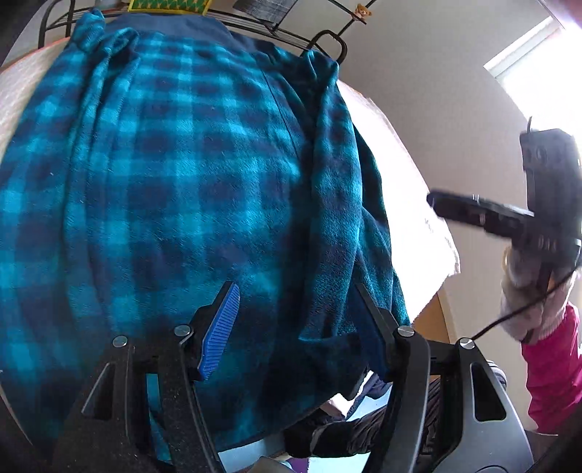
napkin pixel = Napkin not found.
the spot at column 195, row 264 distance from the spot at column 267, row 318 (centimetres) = 6.7
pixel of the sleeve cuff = column 327, row 328
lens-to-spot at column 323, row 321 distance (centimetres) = 16.6
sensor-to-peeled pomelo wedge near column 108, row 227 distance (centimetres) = Can't see any peeled pomelo wedge.
